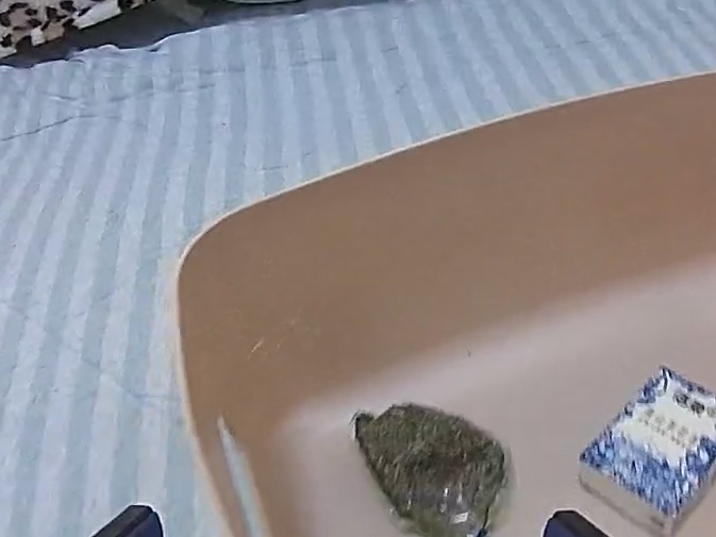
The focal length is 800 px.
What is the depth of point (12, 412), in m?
0.362
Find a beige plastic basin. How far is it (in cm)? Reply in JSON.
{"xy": [568, 148], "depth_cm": 31.8}
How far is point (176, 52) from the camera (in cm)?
60.9
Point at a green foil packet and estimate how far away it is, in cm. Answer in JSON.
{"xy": [435, 472], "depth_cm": 30.4}
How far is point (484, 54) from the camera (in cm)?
56.6
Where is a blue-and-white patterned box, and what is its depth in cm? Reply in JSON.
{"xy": [664, 440], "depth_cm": 29.5}
